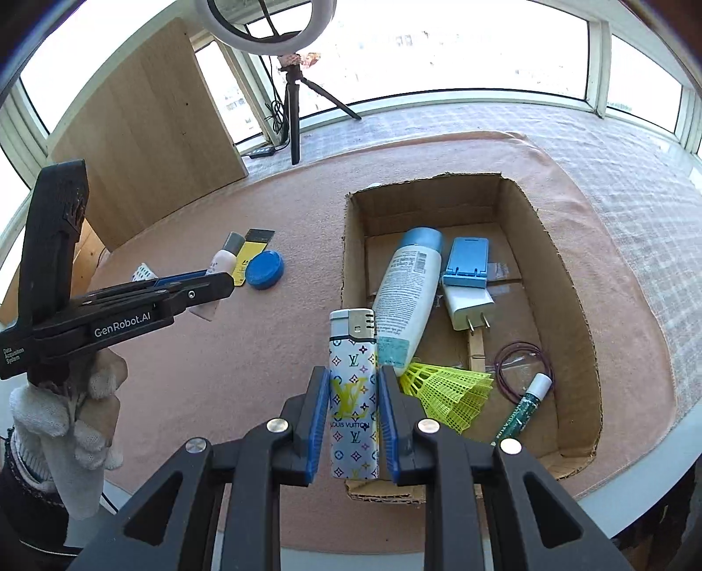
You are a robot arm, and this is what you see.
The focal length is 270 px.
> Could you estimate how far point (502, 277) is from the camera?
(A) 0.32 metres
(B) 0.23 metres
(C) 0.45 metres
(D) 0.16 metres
B
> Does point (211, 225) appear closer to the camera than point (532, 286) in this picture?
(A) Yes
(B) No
B
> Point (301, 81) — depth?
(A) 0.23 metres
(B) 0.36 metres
B
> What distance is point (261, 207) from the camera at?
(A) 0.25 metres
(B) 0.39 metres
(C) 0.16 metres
B
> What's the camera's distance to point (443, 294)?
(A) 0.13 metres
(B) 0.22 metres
B
